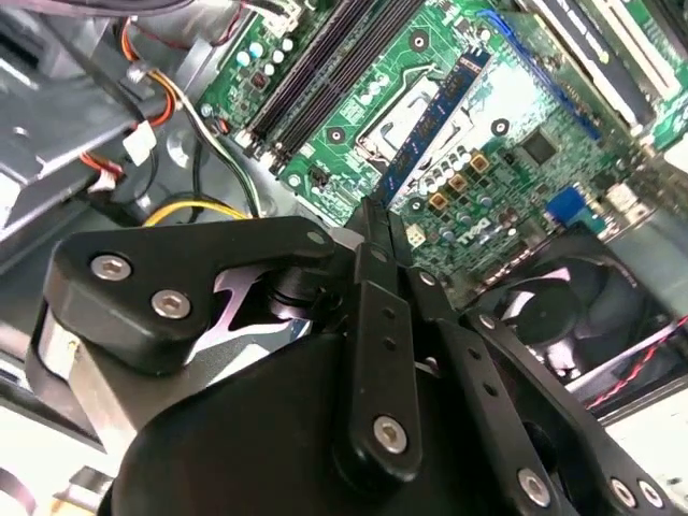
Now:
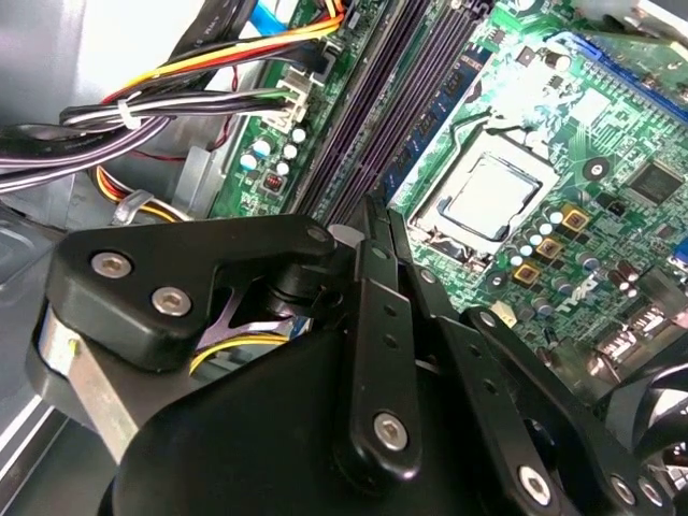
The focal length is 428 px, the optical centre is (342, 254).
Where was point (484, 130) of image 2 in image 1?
[425, 76]
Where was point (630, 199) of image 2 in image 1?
[521, 157]
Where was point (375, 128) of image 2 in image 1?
[345, 56]
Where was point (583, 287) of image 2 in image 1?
[479, 224]
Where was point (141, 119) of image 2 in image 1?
out of view
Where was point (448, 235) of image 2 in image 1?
[386, 157]
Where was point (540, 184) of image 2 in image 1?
[458, 129]
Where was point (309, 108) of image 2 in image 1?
[299, 26]
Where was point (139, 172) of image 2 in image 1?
[149, 50]
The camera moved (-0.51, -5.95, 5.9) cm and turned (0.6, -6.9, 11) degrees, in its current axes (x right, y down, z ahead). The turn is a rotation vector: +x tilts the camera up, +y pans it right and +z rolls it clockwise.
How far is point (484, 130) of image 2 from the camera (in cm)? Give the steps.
Match in image 1: (425, 76)
Lens distortion: small
Corrected for the turn = (425, 76) rotated by (-0.6, 6.9, -11) degrees = (443, 59)
Shift in y = 59 − 130 = -71 px
Pixels from centre = 59 − 254 = -195 px
Depth = (focal length × move down − pixels from centre × move ahead) ÷ shift = (428 × (-5.95) − (-195) × 5.9) ÷ (-71) = (-2546.6 − (-1150.5)) ÷ (-71) = -1396.1 ÷ (-71) = 19.7 cm
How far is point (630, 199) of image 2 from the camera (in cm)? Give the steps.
Match in image 1: (521, 157)
Lens distortion: small
Corrected for the turn = (521, 157) rotated by (-0.6, 6.9, -11) degrees = (561, 117)
Shift in y = 117 − 199 = -82 px
Pixels from centre = 117 − 254 = -137 px
Depth = (focal length × move down − pixels from centre × move ahead) ÷ shift = (428 × (-5.95) − (-137) × 5.9) ÷ (-82) = (-2546.6 − (-808.3)) ÷ (-82) = -1738.3 ÷ (-82) = 21.2 cm
